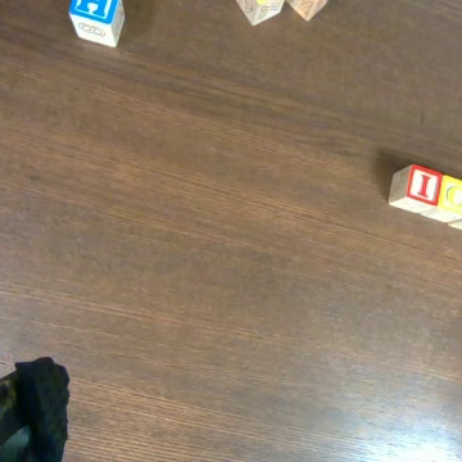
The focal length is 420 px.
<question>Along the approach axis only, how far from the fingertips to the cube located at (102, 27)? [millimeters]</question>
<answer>271 mm</answer>
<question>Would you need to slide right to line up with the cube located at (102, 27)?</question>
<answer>No</answer>
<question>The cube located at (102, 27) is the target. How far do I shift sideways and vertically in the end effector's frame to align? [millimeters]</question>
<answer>127 mm to the left; 73 mm up</answer>
